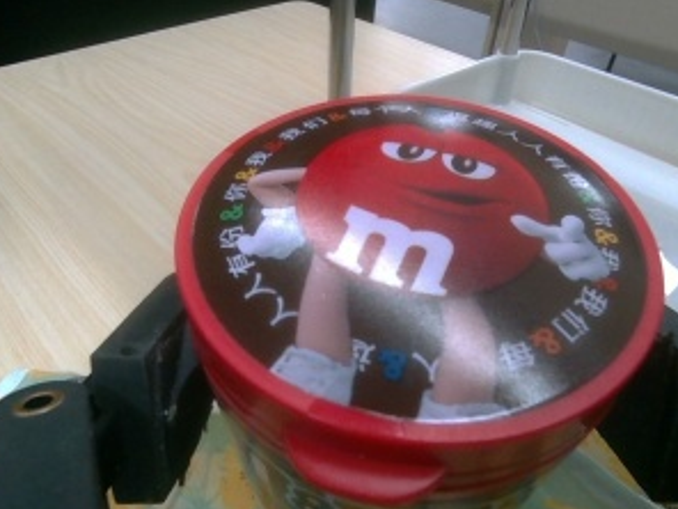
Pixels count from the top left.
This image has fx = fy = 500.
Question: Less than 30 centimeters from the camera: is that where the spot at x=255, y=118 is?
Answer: No.

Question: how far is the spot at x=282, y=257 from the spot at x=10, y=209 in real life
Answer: 33.2 centimeters.

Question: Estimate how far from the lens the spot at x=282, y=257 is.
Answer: 6.6 centimeters.

